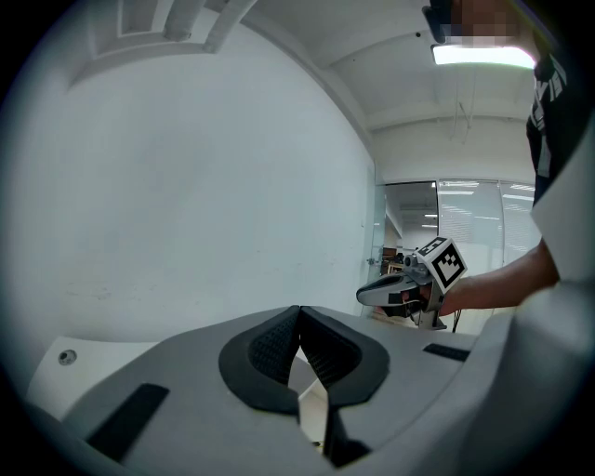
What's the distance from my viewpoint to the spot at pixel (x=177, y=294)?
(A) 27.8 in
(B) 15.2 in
(B) 15.2 in
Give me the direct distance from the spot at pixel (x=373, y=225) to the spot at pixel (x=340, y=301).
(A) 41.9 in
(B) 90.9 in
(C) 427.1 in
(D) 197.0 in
(A) 41.9 in
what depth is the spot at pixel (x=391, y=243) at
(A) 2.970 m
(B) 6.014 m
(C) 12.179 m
(B) 6.014 m
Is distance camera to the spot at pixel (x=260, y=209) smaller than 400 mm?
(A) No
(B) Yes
(A) No
